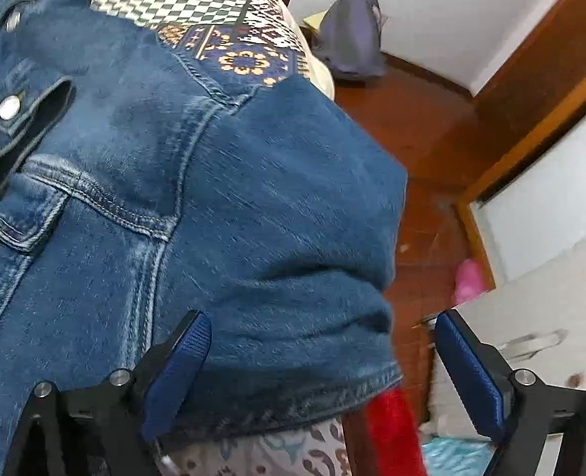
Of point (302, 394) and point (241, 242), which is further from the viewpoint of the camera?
point (241, 242)

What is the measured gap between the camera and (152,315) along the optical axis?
11.1 centimetres

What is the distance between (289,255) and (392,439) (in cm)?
10.1

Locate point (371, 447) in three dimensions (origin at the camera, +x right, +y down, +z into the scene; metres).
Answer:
(0.032, 0.092, 0.108)

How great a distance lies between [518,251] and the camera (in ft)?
2.693

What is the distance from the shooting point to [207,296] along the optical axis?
116mm

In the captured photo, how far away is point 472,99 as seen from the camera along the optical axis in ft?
5.483

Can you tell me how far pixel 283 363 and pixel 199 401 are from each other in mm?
35

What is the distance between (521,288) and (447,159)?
2.962 ft

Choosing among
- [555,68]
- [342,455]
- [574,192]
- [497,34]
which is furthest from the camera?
[497,34]

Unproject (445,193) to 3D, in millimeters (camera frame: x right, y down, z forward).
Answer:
(622, -183, 1142)

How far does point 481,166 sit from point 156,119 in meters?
1.632

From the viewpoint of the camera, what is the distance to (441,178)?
46.34 inches

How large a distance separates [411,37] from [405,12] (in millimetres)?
184

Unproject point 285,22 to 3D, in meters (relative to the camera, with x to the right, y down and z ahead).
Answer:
(-0.015, -0.268, 0.316)

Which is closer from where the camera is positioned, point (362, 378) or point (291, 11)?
point (362, 378)

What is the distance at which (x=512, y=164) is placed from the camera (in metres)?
0.813

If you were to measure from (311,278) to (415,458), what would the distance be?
109mm

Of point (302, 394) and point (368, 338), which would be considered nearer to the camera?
point (302, 394)

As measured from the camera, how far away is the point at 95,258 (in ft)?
0.384

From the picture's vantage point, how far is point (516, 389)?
0.186ft

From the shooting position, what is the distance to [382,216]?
0.148m

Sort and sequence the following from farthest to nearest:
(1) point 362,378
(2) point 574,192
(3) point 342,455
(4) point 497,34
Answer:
(4) point 497,34 → (2) point 574,192 → (1) point 362,378 → (3) point 342,455
